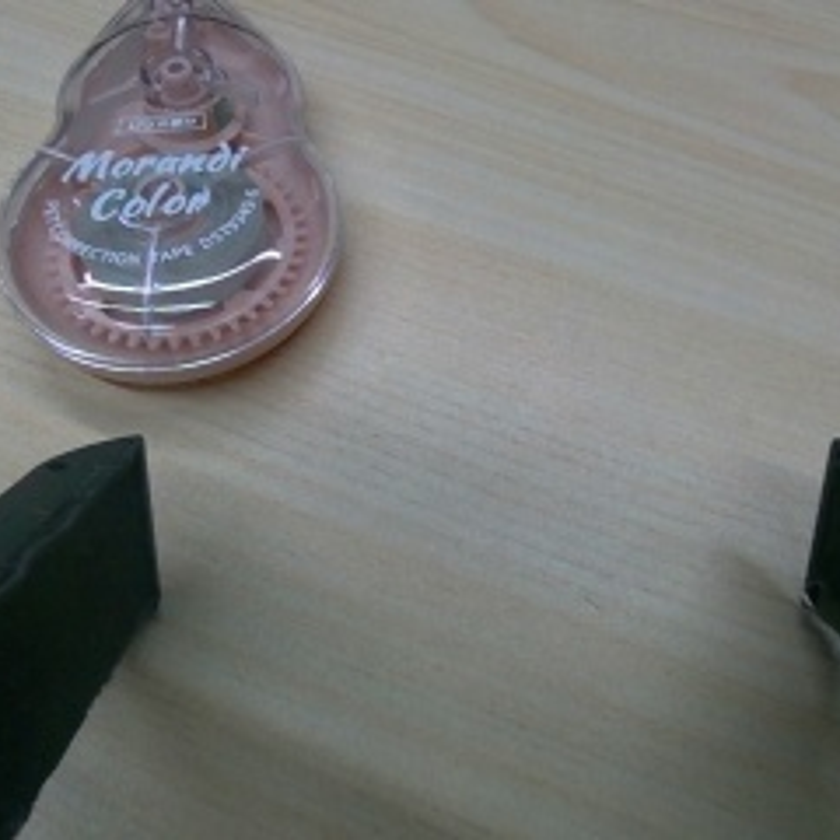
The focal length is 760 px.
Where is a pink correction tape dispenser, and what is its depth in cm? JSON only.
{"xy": [166, 236], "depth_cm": 10.8}
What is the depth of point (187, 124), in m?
0.119
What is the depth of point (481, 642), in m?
0.099
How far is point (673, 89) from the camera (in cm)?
15.0
